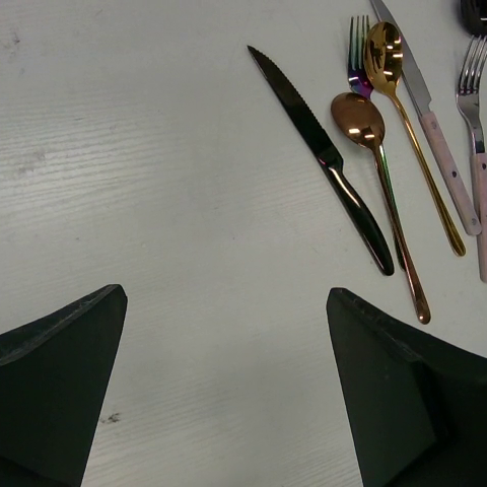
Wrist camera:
Would pushing the gold spoon at (x=358, y=119) toward the gripper mean moving it leftward in the camera's view? yes
Suppose the gold spoon at (x=358, y=119) gets packed so it sits right over the glossy black spoon at (x=478, y=17). In the photo, does the gold spoon at (x=358, y=119) move left or right? right
Scanning the photo bottom row first and moving up, which gets encountered earlier, the glossy black spoon at (x=478, y=17) or the gold spoon at (x=358, y=119)? the gold spoon
A scanner reads this picture one horizontal line at a time, beginning with the bottom line. Which of the glossy black spoon at (x=478, y=17) or the gold spoon at (x=358, y=119) does it reach first? the gold spoon
